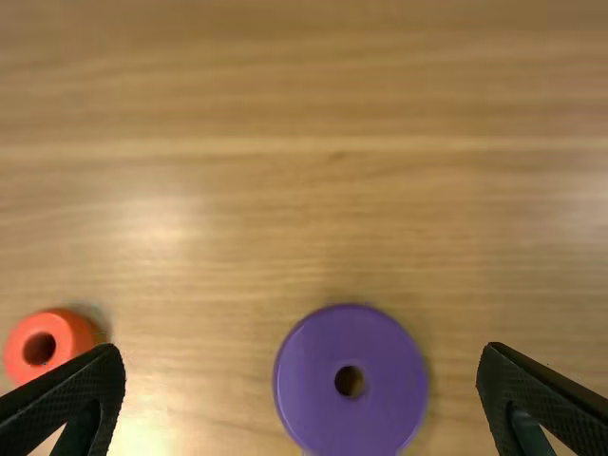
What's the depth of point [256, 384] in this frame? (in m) approximately 0.198 m
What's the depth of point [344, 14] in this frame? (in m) approximately 0.270 m
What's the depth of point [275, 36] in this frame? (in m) approximately 0.267 m
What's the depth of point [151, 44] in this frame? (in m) approximately 0.271 m
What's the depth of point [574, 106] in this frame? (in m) approximately 0.238 m
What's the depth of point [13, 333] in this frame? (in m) approximately 0.193 m
